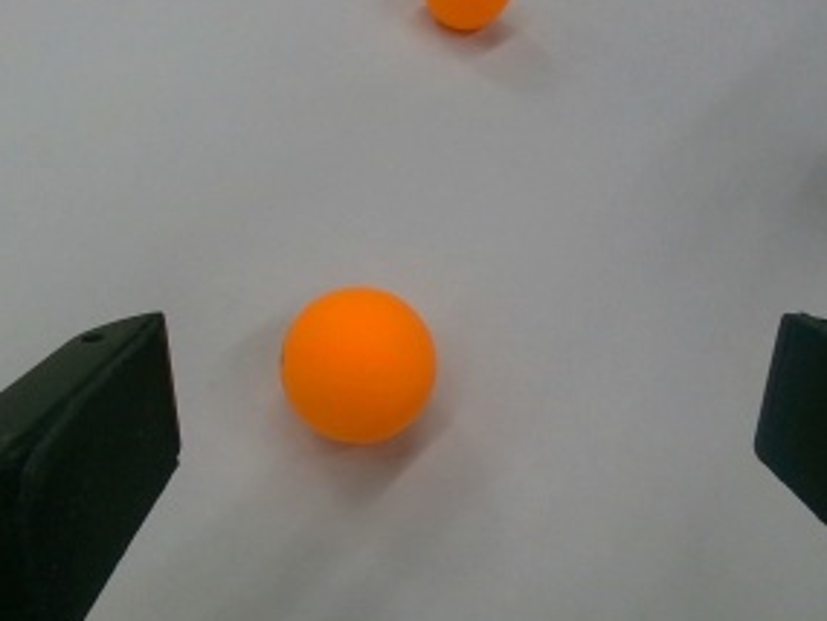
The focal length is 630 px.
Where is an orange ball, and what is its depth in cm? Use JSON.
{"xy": [361, 364], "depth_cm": 14.9}
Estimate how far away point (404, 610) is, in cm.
15.2
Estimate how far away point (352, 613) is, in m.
0.151
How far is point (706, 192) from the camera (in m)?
0.246
